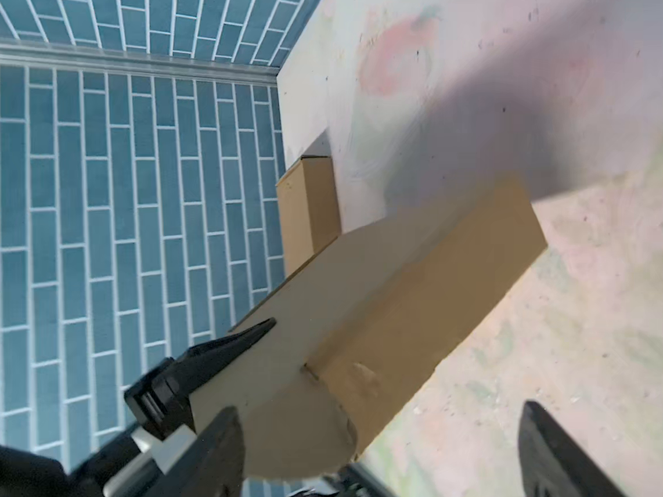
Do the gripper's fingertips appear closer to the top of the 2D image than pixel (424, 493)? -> Yes.
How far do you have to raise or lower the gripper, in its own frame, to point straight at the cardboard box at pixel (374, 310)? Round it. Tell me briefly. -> The gripper should go 4 centimetres down.
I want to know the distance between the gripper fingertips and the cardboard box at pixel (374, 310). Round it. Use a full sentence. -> Measured at the fingertips, my distance to the cardboard box at pixel (374, 310) is 9 centimetres.
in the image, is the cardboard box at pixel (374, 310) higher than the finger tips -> Yes.
